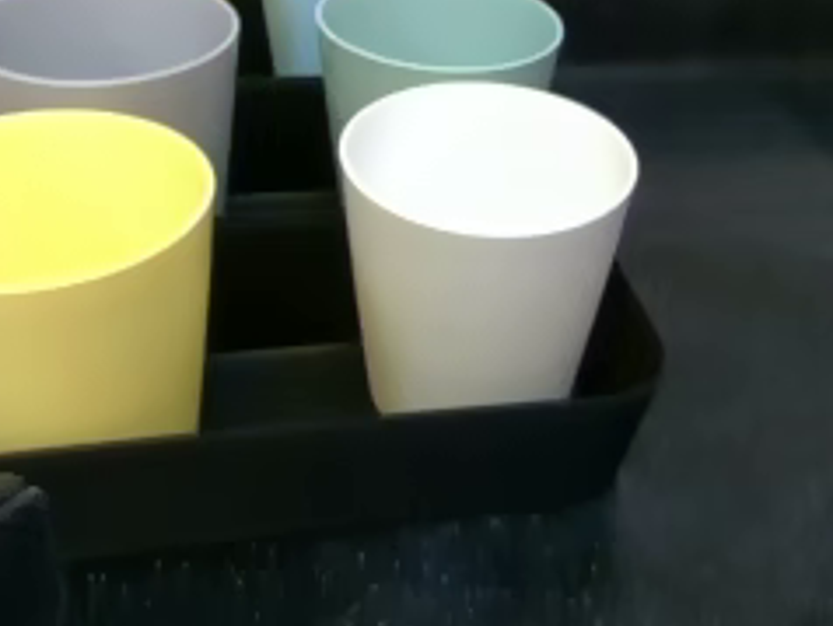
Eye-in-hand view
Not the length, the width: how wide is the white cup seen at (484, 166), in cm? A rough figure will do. 6 cm.
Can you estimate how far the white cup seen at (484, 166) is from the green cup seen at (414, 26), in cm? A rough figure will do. 9 cm.
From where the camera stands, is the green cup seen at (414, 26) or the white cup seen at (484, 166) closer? The white cup.
